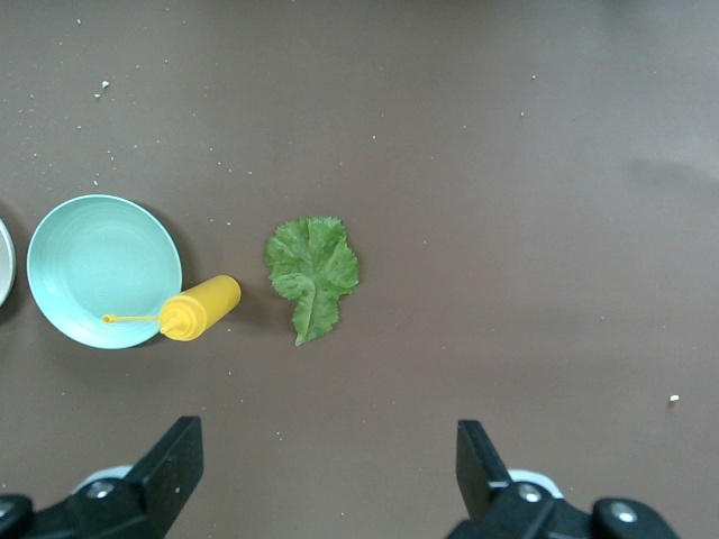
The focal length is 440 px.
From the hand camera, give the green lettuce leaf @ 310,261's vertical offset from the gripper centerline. Up: 2.7 centimeters.
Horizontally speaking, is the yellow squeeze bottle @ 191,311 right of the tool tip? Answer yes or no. No.
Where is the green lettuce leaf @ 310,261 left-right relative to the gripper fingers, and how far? Left: 5.2 centimeters.
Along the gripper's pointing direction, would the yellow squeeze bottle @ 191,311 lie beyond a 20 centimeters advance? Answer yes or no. Yes.
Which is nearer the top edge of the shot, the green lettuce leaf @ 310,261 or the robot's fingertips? The green lettuce leaf @ 310,261.
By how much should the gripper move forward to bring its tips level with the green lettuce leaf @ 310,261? 39.9 centimeters.
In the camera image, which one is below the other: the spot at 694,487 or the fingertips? The spot at 694,487.
